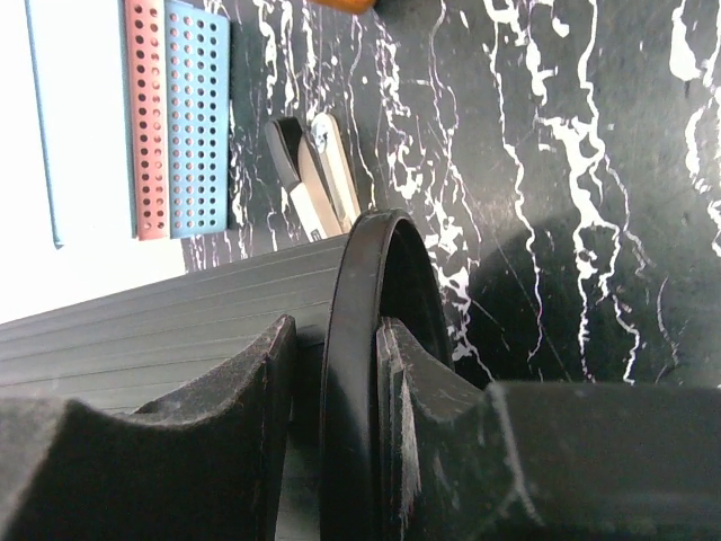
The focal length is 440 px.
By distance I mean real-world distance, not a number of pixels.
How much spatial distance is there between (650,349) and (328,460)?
7.33 inches

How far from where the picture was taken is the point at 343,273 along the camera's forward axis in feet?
0.504

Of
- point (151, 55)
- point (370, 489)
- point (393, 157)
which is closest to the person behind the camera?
point (370, 489)

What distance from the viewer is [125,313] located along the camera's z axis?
0.695 ft

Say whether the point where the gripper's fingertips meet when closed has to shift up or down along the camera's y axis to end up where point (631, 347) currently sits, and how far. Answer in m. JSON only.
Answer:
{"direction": "down", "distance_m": 0.021}

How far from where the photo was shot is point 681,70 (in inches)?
7.82

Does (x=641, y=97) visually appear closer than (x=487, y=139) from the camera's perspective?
Yes

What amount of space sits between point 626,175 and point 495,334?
0.407 ft

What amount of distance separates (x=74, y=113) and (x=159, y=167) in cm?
9.9

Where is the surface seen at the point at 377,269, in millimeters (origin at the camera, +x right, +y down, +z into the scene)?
(6, -2, 151)

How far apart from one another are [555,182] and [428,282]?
0.092 metres

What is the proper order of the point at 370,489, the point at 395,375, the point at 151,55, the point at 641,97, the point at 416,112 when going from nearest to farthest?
1. the point at 395,375
2. the point at 370,489
3. the point at 641,97
4. the point at 416,112
5. the point at 151,55

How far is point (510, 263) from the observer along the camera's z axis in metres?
0.279

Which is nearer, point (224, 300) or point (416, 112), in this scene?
point (224, 300)

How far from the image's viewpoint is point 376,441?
120 mm

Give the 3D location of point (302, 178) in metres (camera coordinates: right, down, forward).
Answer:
(-0.049, -0.080, 0.368)

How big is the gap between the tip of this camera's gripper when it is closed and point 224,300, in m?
0.062

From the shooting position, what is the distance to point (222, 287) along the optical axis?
0.631 ft

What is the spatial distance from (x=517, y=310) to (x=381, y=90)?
0.200 meters

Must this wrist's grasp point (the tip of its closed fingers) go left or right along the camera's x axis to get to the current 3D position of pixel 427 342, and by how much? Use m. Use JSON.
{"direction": "right", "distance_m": 0.046}

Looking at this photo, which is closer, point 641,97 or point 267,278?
point 267,278

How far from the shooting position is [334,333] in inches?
5.49

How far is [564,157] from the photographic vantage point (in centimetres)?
24.4

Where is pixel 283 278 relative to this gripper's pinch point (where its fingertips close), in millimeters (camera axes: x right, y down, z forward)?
(-24, -15, 31)

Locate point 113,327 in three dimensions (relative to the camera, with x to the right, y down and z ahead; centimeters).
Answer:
(-11.8, 2.5, 21.0)

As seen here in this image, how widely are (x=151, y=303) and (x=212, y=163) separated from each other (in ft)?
1.330

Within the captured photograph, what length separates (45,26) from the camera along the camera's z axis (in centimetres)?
42.9
